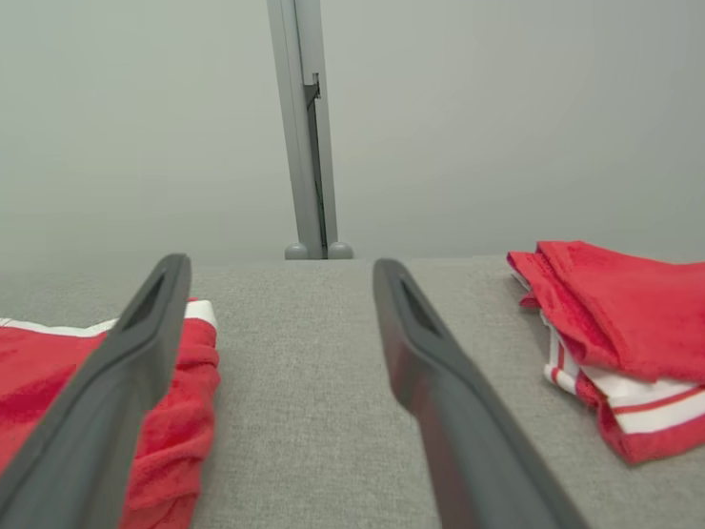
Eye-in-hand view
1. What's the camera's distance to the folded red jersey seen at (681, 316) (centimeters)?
29.1 cm
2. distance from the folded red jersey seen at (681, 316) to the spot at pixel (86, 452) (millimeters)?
322 mm
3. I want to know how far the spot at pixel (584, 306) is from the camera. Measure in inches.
12.3 in
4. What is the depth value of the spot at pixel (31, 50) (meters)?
0.627 m
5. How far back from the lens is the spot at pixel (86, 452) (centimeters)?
5.9 cm
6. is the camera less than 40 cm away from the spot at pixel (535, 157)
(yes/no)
no
